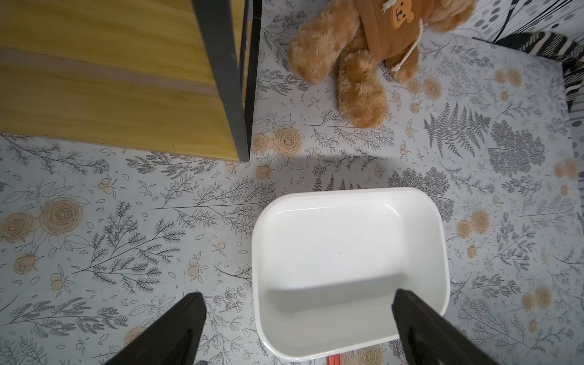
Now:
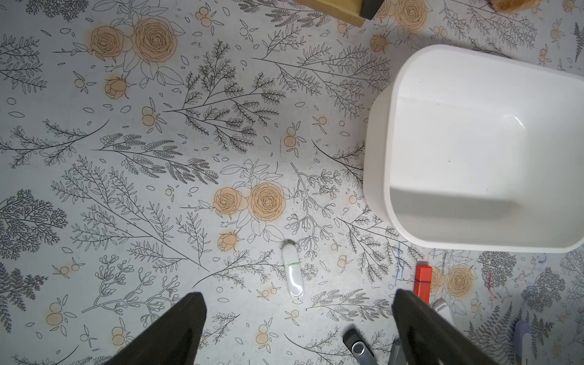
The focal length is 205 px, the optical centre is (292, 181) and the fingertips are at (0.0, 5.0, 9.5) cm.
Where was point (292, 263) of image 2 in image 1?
out of view
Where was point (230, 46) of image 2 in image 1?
[131, 204]
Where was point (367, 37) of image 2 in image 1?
[252, 169]
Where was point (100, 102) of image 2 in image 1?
[9, 280]
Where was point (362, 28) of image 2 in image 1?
[247, 163]
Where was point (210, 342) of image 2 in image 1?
out of view
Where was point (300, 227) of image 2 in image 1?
[211, 346]
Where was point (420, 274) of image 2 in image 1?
[329, 361]
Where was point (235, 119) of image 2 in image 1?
[140, 263]
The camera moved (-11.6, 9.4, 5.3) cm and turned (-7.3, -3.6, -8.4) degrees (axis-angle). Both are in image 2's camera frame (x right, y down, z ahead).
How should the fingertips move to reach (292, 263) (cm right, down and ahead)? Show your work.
In image 1: out of view, so can't triangulate
Depth by eye ~ 21.8 cm
Right of the camera ~ 0.0 cm
Down from the camera ~ 8.2 cm
From the fingertips = (right, down, depth) - fingertips = (0.0, 8.2, 21.8) - (0.0, 5.0, 9.5) = (0.0, 3.2, 12.3) cm
Would closing now pinch that exact spot? no
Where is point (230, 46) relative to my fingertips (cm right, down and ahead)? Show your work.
In image 1: (131, 204)
Lens distortion: small, but non-square pixels can throw off triangulation
Depth by eye ~ 20.6 cm
Right of the camera ~ -6.3 cm
Down from the camera ~ -12.8 cm
From the fingertips = (right, down, depth) - fingertips = (-6.3, -12.8, 20.6) - (0.0, 5.0, 9.5) = (-6.3, -17.8, 11.1) cm
Would closing now pinch that exact spot? no
